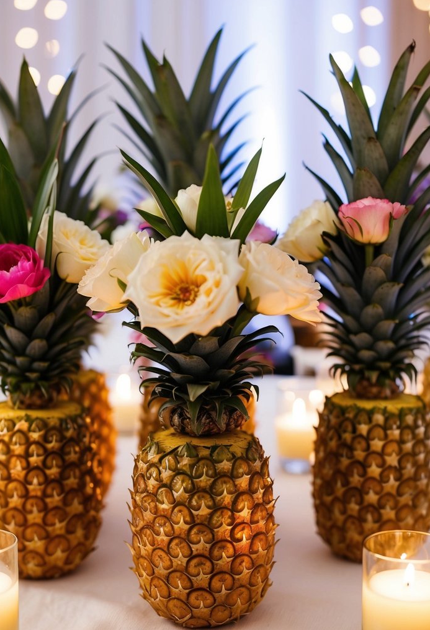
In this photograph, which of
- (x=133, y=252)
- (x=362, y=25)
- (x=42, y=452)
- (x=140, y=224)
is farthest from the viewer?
(x=362, y=25)

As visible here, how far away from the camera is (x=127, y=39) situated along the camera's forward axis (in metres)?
3.91

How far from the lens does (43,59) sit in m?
3.96

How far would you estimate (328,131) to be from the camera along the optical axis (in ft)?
13.3

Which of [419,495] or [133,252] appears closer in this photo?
[133,252]

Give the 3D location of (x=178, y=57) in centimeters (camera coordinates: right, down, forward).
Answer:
(-19, -135, 393)

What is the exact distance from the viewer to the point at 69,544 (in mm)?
1021

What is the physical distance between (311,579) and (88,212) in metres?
0.68

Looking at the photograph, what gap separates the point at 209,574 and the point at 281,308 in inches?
12.3

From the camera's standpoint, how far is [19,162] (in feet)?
3.90

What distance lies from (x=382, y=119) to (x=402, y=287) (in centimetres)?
24

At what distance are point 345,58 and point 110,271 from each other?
332 centimetres

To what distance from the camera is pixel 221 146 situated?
1.27 m

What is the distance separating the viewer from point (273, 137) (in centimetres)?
395

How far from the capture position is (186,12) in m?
3.87

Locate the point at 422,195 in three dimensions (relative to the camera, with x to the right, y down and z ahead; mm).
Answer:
(281, -163, 1020)

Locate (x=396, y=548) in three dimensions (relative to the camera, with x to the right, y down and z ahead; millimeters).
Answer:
(199, 256, 833)

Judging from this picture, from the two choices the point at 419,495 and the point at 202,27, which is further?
the point at 202,27

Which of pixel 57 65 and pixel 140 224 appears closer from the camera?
pixel 140 224

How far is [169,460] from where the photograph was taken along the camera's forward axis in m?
0.86

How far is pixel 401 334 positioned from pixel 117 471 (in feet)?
2.10

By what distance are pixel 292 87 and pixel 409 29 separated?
26.4 inches

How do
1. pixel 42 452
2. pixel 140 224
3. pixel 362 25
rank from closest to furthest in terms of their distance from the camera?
1. pixel 42 452
2. pixel 140 224
3. pixel 362 25
